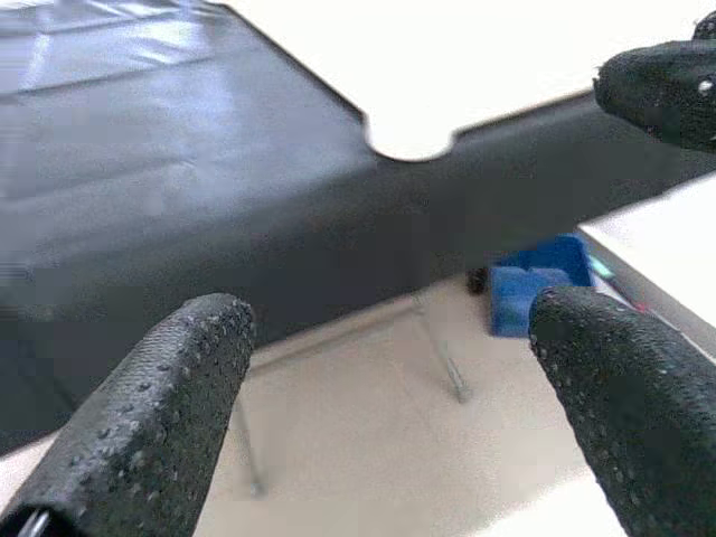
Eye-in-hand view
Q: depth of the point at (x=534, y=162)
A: 30.2cm
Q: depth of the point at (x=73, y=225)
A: 25.9cm
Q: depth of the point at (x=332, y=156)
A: 29.1cm
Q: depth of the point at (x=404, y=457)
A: 86.0cm
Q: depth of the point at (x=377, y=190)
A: 27.5cm
